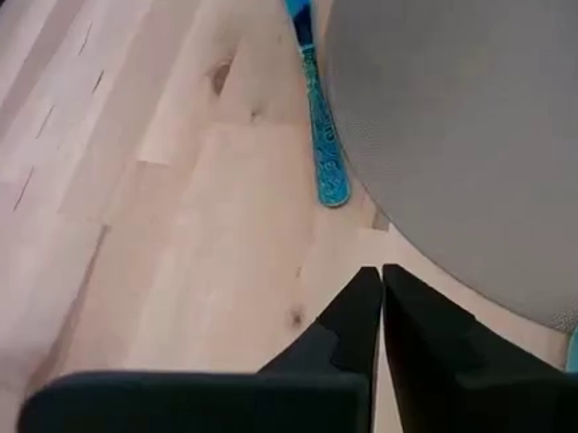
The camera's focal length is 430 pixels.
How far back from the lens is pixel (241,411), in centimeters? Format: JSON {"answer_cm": 3.5}
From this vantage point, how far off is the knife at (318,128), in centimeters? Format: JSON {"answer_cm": 27.0}
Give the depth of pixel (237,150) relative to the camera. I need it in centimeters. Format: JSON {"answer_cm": 28.4}
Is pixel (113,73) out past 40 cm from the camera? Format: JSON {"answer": false}
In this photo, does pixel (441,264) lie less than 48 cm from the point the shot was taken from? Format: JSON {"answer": true}
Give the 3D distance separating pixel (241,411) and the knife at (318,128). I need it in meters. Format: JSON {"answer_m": 0.246}
